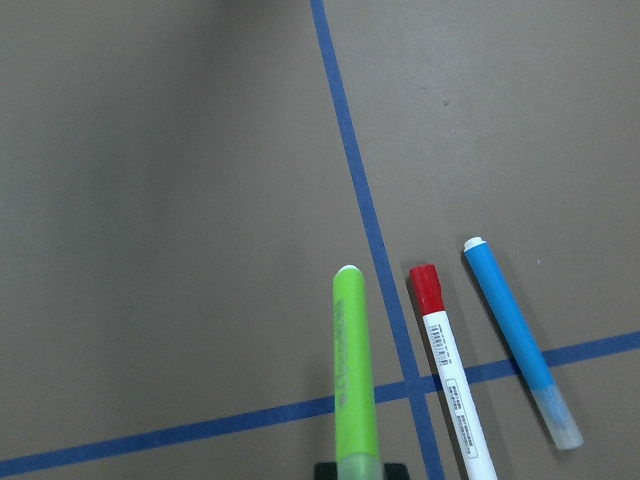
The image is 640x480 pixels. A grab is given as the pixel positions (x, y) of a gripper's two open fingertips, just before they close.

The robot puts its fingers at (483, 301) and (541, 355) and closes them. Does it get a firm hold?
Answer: No

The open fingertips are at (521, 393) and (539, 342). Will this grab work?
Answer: No

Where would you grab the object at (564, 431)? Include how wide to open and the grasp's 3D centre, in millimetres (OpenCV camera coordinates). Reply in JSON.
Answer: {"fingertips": [[488, 348], [543, 327]], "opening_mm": 37, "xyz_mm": [122, 62, 286]}

